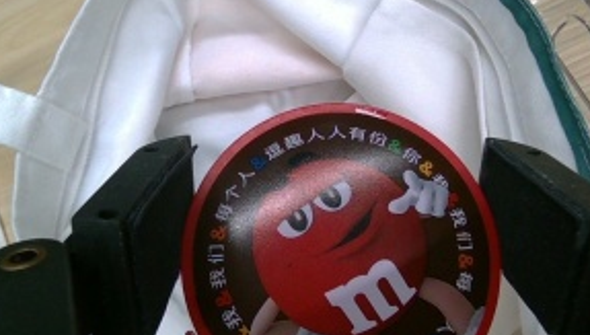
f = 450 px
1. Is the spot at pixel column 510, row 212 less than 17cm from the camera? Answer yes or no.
Yes.
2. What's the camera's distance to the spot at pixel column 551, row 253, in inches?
It's roughly 2.9in from the lens.
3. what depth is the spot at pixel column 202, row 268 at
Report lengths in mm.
Depth: 77mm.
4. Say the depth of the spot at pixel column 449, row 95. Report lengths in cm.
Somewhere near 22.6cm.
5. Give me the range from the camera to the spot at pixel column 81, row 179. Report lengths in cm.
The spot at pixel column 81, row 179 sits about 21.4cm away.
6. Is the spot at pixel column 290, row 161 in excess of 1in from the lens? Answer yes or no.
Yes.
